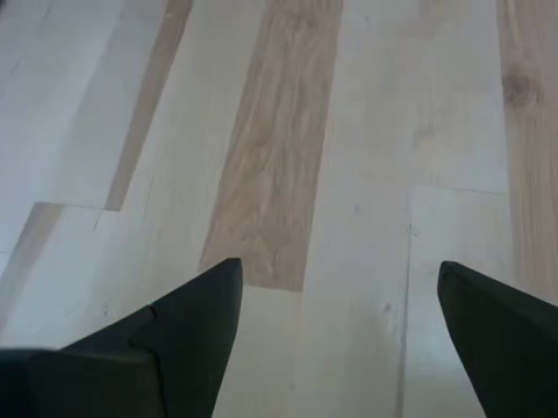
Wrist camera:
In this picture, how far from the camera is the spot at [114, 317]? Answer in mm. 164 millimeters
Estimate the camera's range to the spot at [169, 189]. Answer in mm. 184 millimeters
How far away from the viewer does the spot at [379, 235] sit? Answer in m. 0.164 meters
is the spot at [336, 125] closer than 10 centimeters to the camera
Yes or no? no
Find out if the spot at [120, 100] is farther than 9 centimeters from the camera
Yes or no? yes
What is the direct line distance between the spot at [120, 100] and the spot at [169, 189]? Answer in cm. 6.4 centimeters
